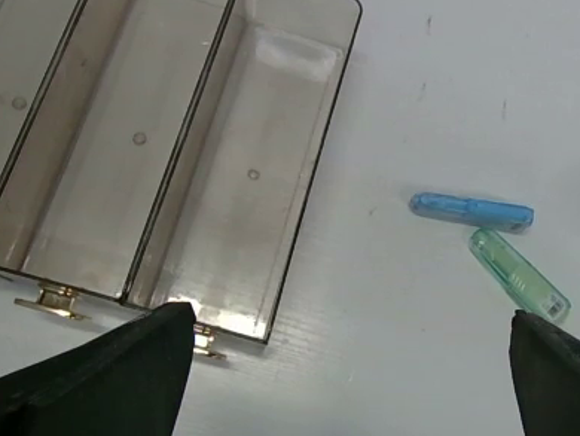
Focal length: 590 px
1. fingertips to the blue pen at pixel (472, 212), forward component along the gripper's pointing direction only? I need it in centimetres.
19.2 centimetres or so.
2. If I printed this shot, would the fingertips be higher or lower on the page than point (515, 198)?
The fingertips are lower in the shot.
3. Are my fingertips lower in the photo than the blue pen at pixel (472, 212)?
Yes.
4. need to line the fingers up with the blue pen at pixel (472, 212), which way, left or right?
Looks like right.
